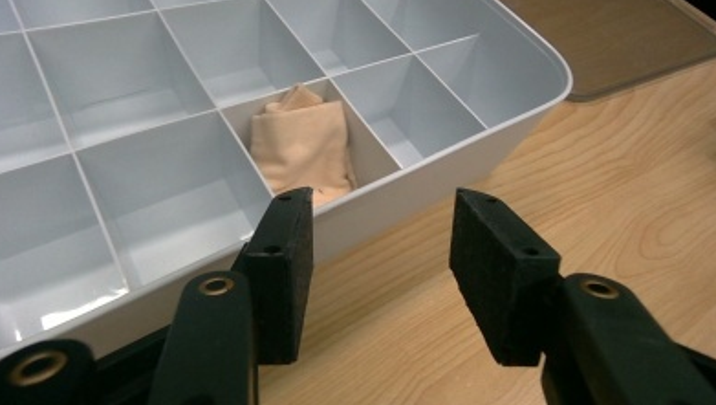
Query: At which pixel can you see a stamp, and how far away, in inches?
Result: Not visible
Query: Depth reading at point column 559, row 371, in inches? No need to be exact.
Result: ~3 inches
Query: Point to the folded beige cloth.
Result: column 303, row 145
